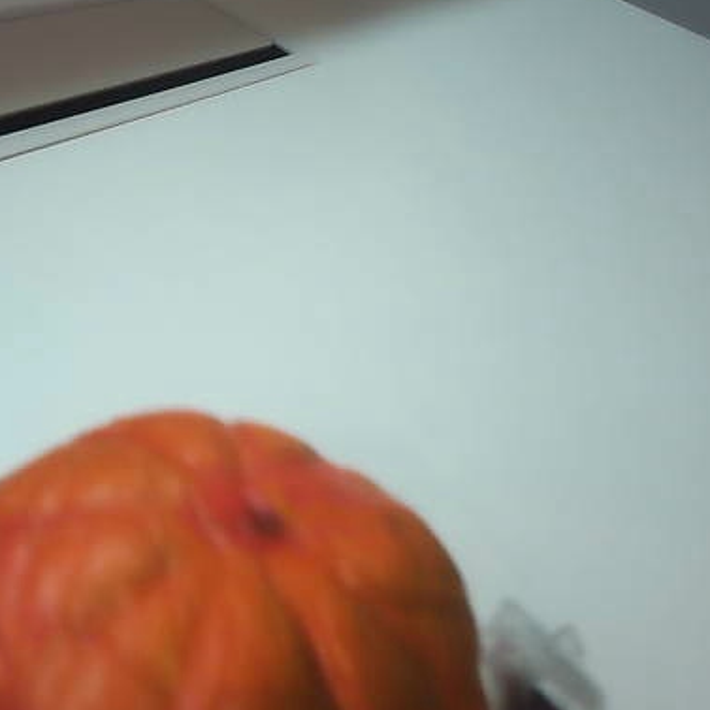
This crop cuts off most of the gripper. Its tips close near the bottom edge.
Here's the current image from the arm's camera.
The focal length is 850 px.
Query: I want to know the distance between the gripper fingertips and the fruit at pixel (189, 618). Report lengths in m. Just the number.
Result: 0.027
